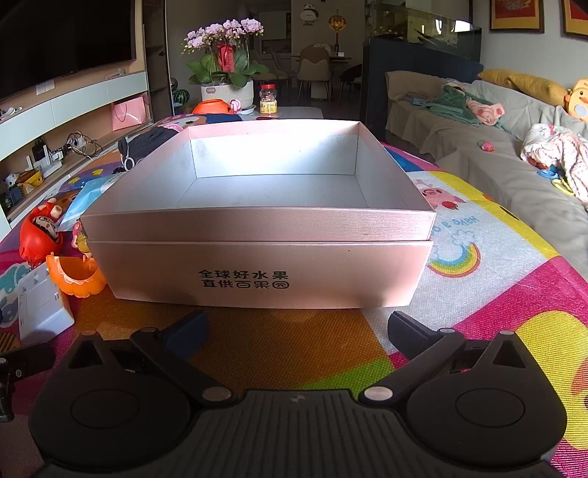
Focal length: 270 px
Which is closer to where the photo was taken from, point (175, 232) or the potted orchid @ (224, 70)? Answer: point (175, 232)
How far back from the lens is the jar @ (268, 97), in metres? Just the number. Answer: 1.126
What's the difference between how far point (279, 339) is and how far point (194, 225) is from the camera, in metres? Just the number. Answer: 0.021
